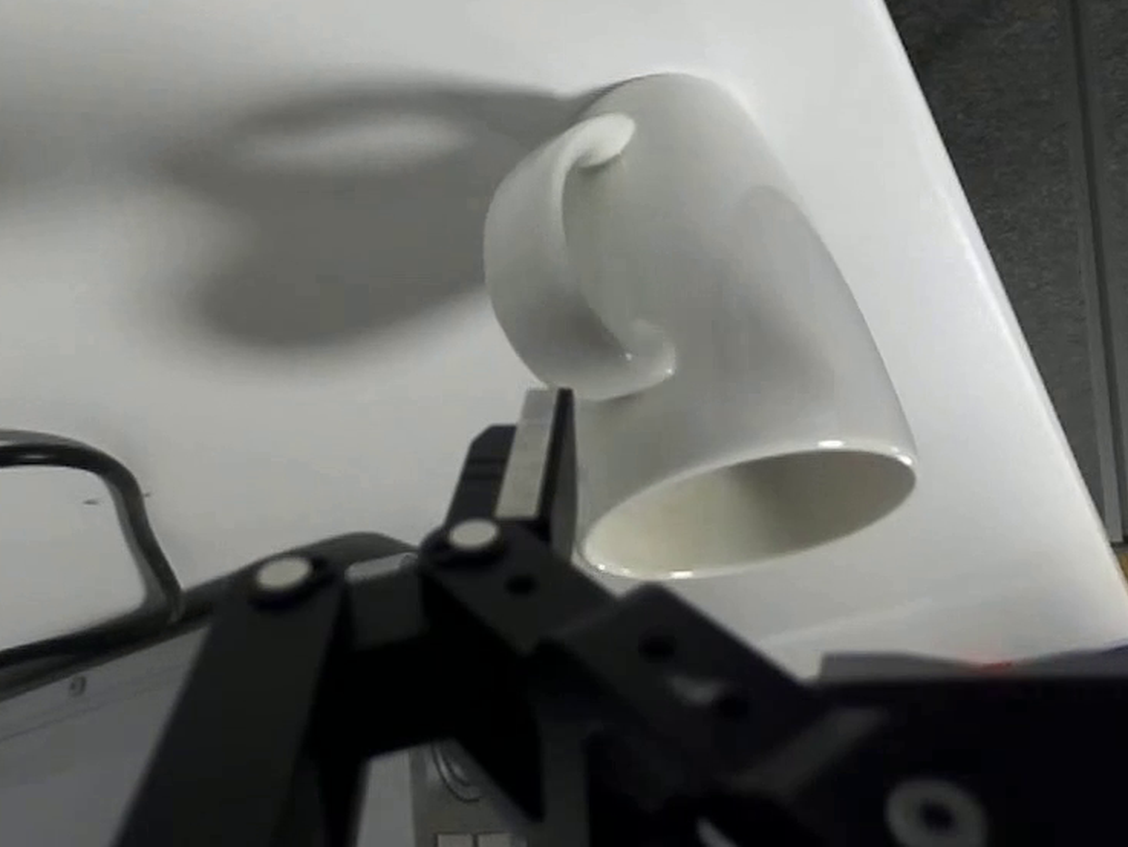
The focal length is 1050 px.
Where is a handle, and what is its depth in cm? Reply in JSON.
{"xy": [591, 359], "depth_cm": 17.7}
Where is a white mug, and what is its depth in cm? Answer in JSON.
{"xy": [666, 285], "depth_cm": 20.4}
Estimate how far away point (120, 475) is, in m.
0.354
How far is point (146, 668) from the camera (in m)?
0.456
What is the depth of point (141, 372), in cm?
31.0
